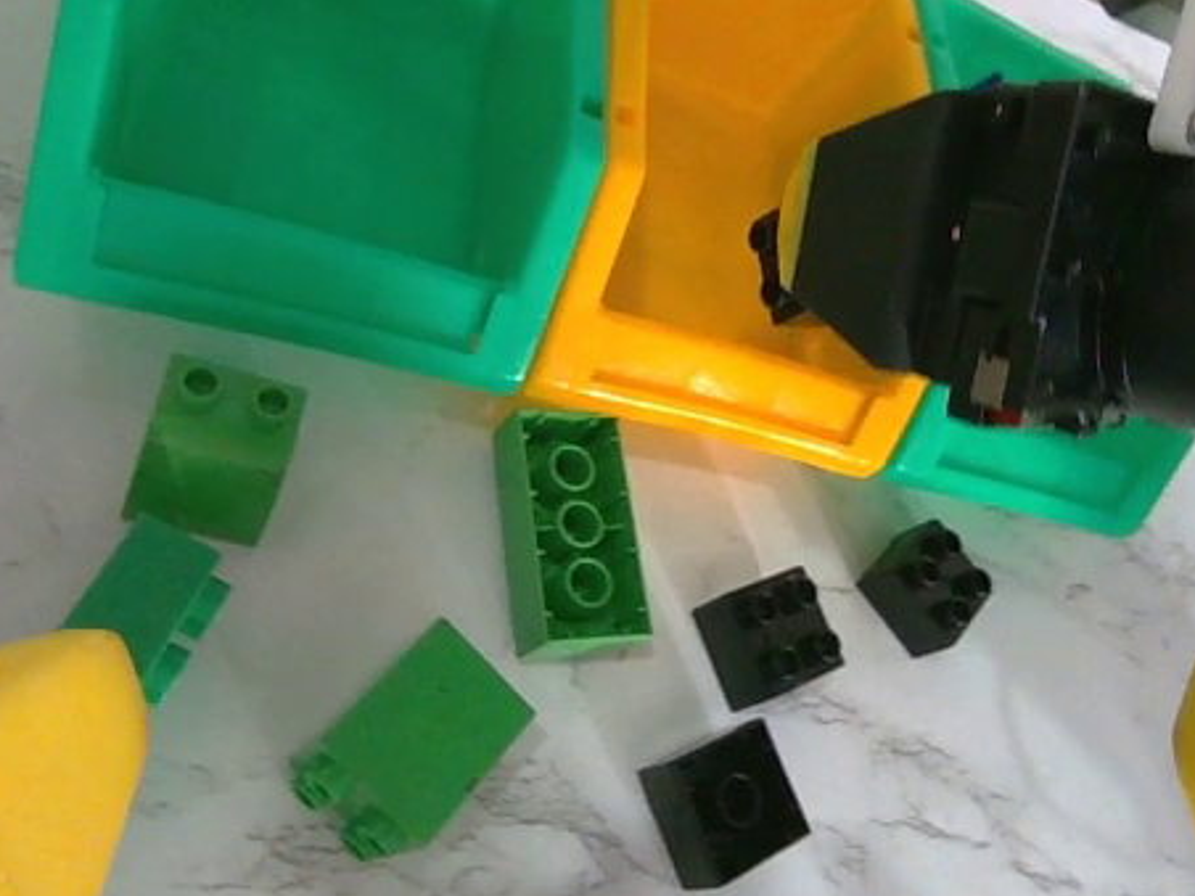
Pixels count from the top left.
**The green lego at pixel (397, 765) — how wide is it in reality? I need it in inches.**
1.2

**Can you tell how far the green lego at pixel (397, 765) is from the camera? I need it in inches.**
8.6

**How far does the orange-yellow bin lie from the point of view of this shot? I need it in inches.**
15.0

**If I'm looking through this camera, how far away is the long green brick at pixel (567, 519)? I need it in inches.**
11.2

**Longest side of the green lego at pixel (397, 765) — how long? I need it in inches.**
1.7

